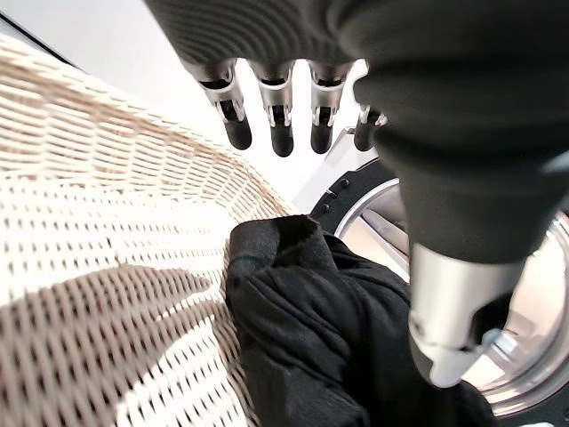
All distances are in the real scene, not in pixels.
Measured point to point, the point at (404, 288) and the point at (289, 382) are 0.085 metres apart.
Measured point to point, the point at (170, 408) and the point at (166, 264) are 0.084 metres apart.
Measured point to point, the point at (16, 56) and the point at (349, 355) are 0.219 metres apart.
